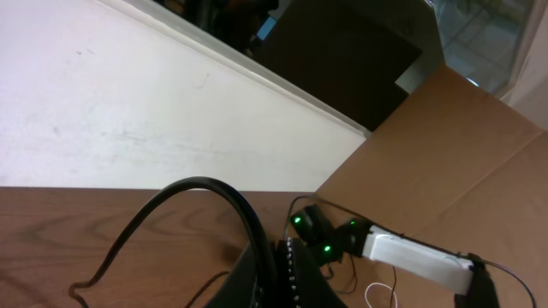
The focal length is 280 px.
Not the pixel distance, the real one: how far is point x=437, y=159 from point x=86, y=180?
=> 43.4 in
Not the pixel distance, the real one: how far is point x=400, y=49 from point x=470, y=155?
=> 18.5 in
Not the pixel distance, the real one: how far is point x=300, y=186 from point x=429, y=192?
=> 19.5 in
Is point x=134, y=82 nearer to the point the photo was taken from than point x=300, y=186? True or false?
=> true
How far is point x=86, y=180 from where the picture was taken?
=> 21.5 in
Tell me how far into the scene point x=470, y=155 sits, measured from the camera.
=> 38.6 in
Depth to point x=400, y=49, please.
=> 42.0 in
